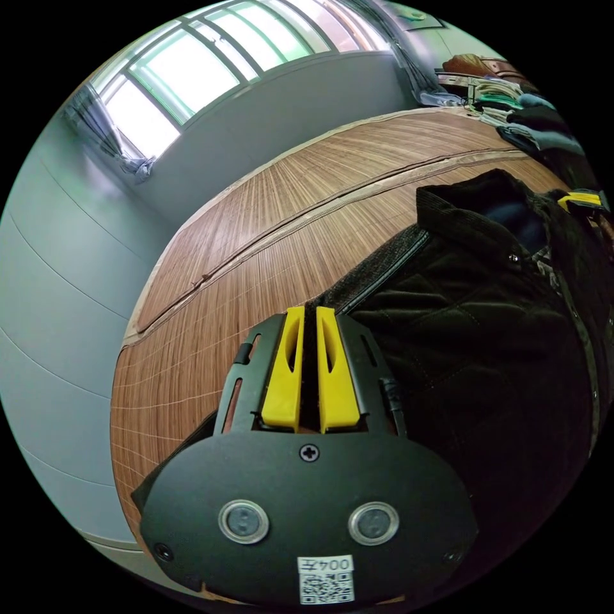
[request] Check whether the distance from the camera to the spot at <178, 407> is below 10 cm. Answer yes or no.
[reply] No
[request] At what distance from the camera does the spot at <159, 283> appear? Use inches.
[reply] 20.7 in
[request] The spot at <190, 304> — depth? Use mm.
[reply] 317 mm
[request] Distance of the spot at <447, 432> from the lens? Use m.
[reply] 0.080 m
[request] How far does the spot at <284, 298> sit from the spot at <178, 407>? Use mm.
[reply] 235 mm
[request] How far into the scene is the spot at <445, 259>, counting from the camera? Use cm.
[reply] 12.9 cm
